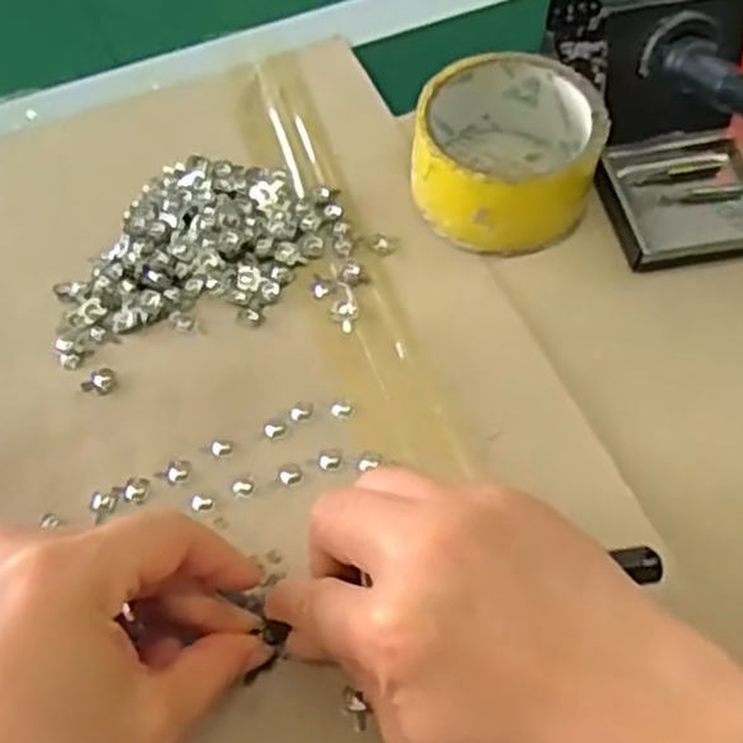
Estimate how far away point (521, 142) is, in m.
0.41
